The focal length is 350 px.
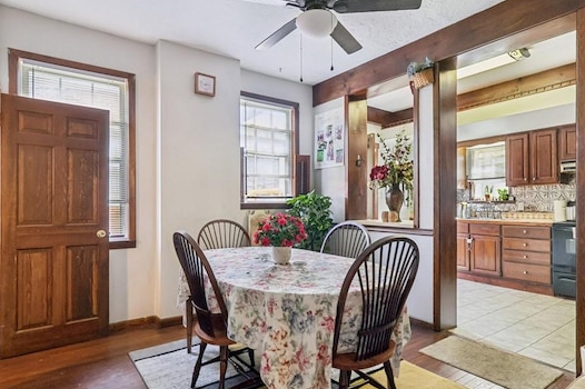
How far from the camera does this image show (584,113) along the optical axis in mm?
2250

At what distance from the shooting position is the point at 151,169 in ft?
12.0

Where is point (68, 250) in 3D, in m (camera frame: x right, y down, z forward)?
(-1.91, 0.48, 3.13)

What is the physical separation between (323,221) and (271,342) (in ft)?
8.62

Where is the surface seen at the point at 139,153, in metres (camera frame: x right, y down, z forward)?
(-1.51, -0.40, 3.59)

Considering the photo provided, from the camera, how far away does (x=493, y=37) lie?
9.02ft

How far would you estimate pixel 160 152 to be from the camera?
11.5 feet

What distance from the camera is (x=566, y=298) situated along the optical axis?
13.5 feet

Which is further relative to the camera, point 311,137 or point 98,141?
point 311,137

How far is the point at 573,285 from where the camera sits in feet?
13.2

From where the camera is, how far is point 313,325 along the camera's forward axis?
154 cm

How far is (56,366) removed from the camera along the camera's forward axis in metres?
2.68

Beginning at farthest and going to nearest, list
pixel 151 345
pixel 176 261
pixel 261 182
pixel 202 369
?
pixel 261 182 → pixel 176 261 → pixel 151 345 → pixel 202 369

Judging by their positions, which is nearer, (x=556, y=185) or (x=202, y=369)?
(x=202, y=369)

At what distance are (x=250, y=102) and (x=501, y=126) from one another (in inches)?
151

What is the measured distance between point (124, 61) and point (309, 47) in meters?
1.83

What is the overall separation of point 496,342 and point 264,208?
2.77 m

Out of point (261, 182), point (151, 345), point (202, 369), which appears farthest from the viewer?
point (261, 182)

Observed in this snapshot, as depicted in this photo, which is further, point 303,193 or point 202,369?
point 303,193

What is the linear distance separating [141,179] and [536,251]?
4.84 meters

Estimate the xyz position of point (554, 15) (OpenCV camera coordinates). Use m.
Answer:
(1.86, -1.27, 2.38)

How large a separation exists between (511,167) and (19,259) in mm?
5978

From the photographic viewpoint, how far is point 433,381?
89.0 inches
